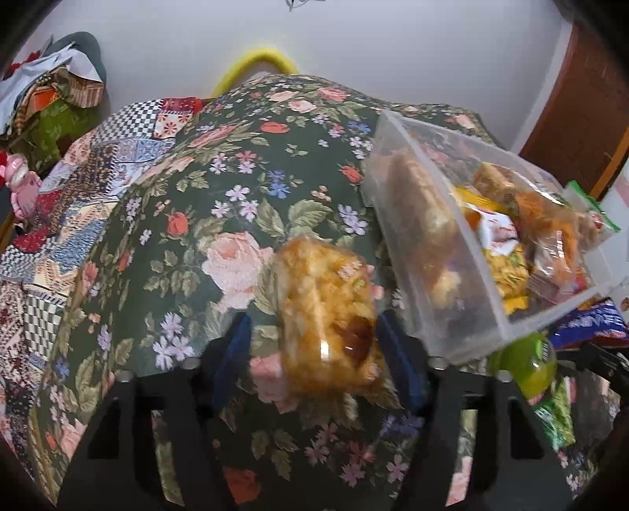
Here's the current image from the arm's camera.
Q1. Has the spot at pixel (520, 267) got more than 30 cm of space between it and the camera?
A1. No

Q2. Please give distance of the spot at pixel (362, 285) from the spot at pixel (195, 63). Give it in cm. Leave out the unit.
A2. 130

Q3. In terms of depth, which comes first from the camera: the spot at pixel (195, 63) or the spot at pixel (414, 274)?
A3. spot at pixel (414, 274)

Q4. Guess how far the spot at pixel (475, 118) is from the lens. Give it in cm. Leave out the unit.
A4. 43

